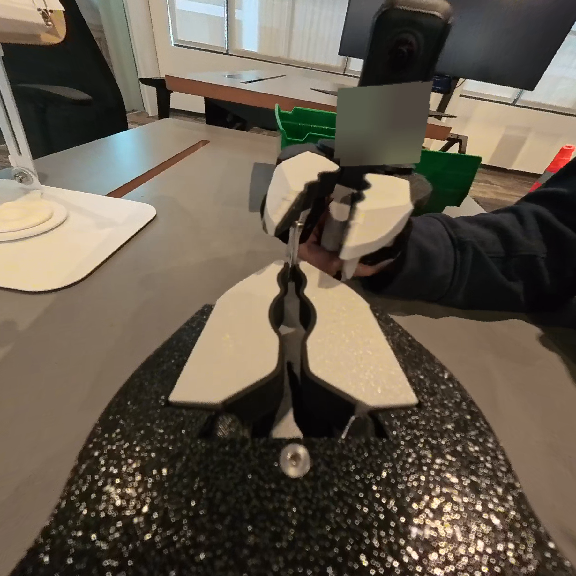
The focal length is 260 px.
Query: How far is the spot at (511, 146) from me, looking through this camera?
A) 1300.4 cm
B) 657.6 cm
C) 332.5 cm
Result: C
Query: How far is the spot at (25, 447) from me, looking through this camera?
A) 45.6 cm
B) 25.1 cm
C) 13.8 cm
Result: C
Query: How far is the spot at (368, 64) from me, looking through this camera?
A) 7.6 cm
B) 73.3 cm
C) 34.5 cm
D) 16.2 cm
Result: D
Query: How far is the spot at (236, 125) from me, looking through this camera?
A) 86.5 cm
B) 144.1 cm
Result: A
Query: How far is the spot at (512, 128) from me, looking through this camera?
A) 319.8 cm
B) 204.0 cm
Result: A
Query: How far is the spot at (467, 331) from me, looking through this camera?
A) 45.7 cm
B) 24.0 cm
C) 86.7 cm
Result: B
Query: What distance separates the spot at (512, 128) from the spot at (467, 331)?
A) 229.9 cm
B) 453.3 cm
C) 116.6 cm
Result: B
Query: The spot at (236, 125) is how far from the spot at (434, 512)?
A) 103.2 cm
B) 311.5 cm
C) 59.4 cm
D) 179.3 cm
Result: A
